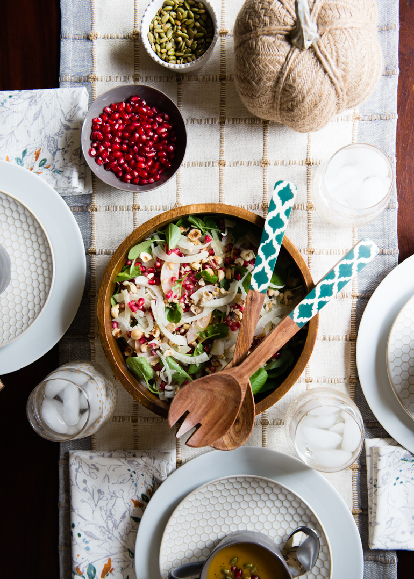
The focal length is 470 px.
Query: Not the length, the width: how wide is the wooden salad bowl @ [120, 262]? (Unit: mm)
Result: Probably around 246 millimetres.
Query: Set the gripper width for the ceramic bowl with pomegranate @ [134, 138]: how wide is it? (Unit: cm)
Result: About 13 centimetres across.
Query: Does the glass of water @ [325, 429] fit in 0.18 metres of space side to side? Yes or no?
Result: yes
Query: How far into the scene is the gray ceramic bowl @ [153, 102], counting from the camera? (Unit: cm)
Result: The camera is 59 centimetres from the gray ceramic bowl @ [153, 102].
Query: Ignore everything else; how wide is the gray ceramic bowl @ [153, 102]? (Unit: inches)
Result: It's about 5 inches across.
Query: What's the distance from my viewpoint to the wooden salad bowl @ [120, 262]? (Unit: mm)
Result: Somewhere near 531 millimetres.
